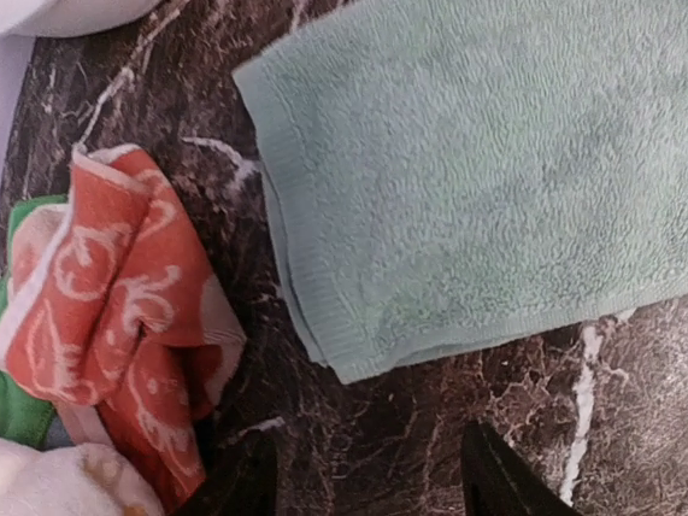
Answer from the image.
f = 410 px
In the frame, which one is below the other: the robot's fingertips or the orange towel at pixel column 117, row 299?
The robot's fingertips

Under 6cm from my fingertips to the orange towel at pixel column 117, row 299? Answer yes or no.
No

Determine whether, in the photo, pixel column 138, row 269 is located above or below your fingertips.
Above

